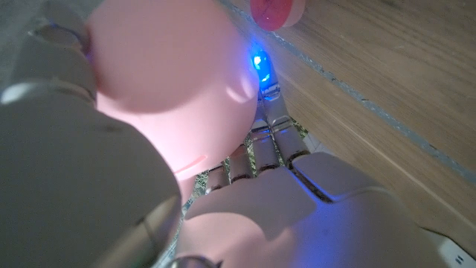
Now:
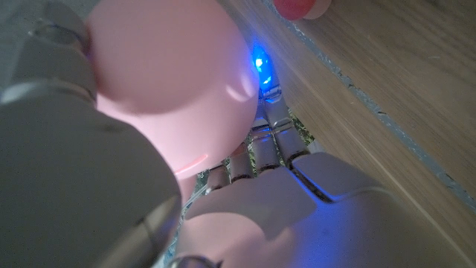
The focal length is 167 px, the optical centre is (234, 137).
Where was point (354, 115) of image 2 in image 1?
[341, 105]
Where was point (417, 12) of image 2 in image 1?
[378, 11]
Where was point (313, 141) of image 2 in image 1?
[307, 134]
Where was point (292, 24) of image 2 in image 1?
[272, 32]
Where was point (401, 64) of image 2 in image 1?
[374, 55]
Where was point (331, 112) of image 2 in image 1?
[319, 105]
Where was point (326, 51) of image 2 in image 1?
[306, 52]
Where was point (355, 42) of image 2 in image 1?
[331, 41]
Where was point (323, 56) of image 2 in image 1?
[304, 57]
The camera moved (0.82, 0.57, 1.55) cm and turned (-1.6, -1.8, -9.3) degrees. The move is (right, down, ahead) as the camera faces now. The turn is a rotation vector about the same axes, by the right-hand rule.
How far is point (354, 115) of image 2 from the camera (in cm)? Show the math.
Match in image 1: (341, 105)
Lens distortion: small
With the camera's turn undone = (341, 105) rotated by (1.6, 1.8, 9.3) degrees = (353, 118)
Disparity in y = 118 - 115 = 3 px, too small to triangulate
Estimated depth ≈ 31.1 cm
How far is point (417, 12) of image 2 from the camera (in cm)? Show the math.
Match in image 1: (378, 11)
Lens distortion: small, but non-square pixels can throw off triangulation
Estimated depth ≈ 15.8 cm
